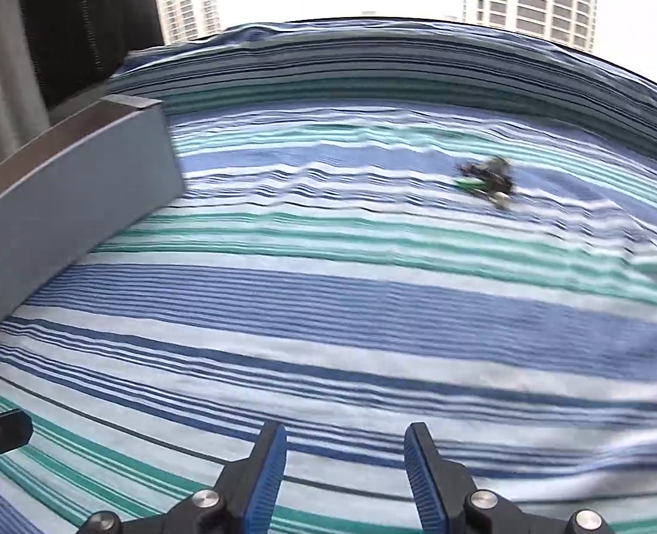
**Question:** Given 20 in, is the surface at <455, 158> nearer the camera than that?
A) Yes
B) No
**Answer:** A) Yes

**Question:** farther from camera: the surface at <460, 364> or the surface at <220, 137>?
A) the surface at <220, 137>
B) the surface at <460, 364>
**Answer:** A) the surface at <220, 137>

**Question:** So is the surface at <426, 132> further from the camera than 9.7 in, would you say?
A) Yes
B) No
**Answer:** A) Yes

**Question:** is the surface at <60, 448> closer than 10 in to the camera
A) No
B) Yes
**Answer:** B) Yes

